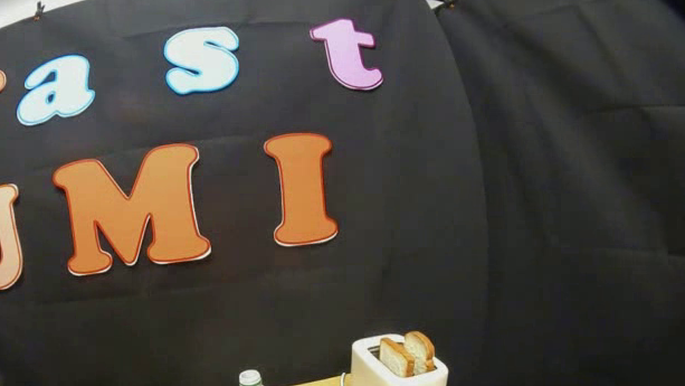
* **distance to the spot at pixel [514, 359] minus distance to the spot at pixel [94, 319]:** 0.191 m
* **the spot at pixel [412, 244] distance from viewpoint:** 0.959 m
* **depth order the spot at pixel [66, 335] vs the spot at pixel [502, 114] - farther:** the spot at pixel [502, 114]
